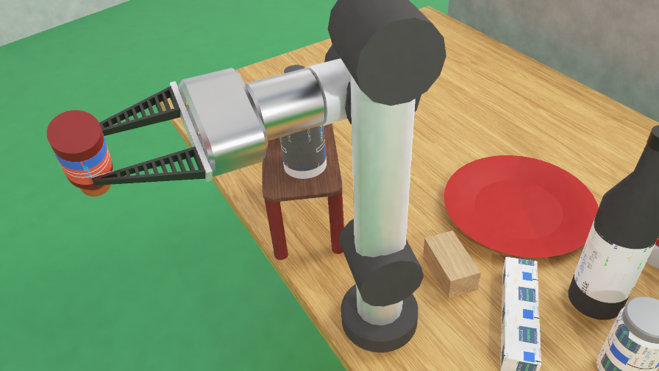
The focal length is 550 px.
<question>Which sits closer to the camera, the plate located at (x=521, y=206) or the block located at (x=451, y=264), in this frame? Return JSON.</question>
<answer>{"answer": "block"}</answer>
<question>How far is the box located at (x=520, y=316) from where the picture was taken in cm? A rough figure will do. Return JSON.</question>
<answer>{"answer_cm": 75}</answer>
<question>what is distance of the point at (x=328, y=46) to the camera
Measure in cm. A rough figure will do. Return JSON.</question>
<answer>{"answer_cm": 145}</answer>
<question>Give the depth of the bottle located at (x=80, y=149) relative to the camera. Measure in cm. A rough figure will do. Return JSON.</question>
<answer>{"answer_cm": 45}</answer>
<question>What depth would a depth sensor at the camera report for the point at (x=38, y=243) in cm? A rough figure will do. Return JSON.</question>
<answer>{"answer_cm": 203}</answer>
<question>What's the 3D distance the box located at (x=520, y=316) to the bottle located at (x=80, y=149) in cm? A rough figure will do. Return JSON.</question>
<answer>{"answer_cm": 59}</answer>
<question>Camera-wise, the point at (x=33, y=144) or the point at (x=329, y=234), which is closer? Return JSON.</question>
<answer>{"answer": "point at (x=329, y=234)"}</answer>
<question>Depth of the point at (x=529, y=364) from the viewer in cm? A rough figure will do. Return JSON.</question>
<answer>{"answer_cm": 70}</answer>
